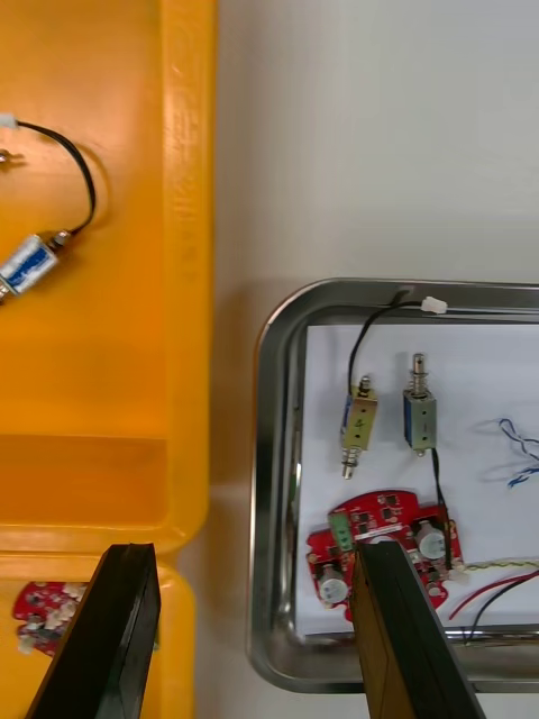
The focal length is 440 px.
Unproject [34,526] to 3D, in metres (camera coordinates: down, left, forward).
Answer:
(0.074, 0.094, 0.183)

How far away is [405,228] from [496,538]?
0.201 m

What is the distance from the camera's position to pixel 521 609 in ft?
0.957

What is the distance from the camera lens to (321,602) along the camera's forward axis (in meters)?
0.284

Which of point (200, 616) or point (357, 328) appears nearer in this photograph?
point (357, 328)

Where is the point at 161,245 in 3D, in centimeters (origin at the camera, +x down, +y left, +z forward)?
(-5.0, 4.7, 21.3)

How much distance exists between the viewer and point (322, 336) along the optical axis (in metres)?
0.229

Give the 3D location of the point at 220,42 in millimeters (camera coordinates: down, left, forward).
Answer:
(-134, 17, 190)

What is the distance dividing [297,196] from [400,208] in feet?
0.166

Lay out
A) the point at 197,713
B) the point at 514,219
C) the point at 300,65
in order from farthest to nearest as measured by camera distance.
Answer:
1. the point at 197,713
2. the point at 514,219
3. the point at 300,65

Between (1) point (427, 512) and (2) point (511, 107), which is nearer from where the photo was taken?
(2) point (511, 107)

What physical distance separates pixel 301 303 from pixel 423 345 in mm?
80

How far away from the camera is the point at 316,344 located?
0.230 meters

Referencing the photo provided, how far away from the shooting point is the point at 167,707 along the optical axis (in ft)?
0.712

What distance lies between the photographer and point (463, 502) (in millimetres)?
264

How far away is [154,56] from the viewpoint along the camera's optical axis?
0.189m

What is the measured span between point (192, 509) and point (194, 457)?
0.024 meters

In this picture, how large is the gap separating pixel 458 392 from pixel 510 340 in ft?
0.125

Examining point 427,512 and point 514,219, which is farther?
point 427,512

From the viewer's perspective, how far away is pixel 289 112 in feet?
0.654

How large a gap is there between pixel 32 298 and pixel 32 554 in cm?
11.9

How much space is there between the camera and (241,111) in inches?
7.82

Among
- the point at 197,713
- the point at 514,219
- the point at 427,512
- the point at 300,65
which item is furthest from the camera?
the point at 197,713
